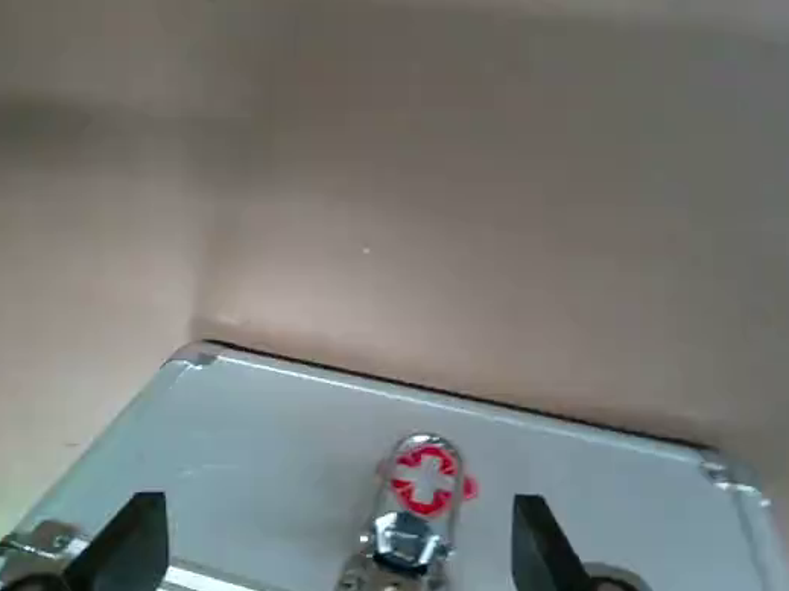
Is my end effector aligned on the small chrome latch located at column 403, row 549 inside 1 cm? Return a boolean. False
Does the hand's line of travel pass the medicine box located at column 268, row 442 at a distance of 5.1 cm or less? Return a boolean. True
Can you tell how far the small chrome latch located at column 403, row 549 is from the camera (cm)? 17.4 cm.
